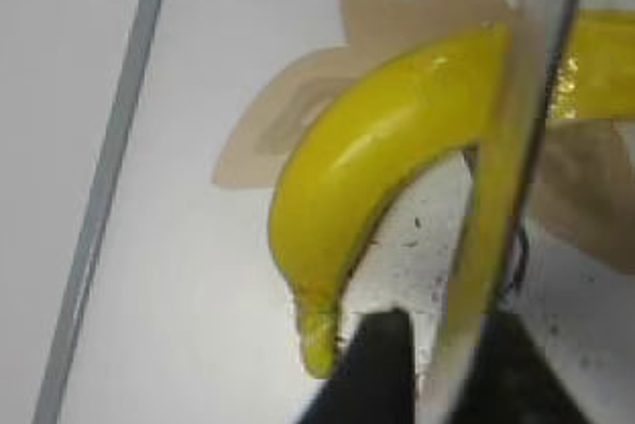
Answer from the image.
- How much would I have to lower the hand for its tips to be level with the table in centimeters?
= 19.4
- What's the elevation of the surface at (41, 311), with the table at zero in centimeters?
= 0.0
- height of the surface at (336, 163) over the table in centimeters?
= 3.5
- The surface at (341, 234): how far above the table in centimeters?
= 2.9
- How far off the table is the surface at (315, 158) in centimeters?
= 3.4
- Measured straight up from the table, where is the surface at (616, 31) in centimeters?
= 3.5
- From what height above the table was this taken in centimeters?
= 31.5
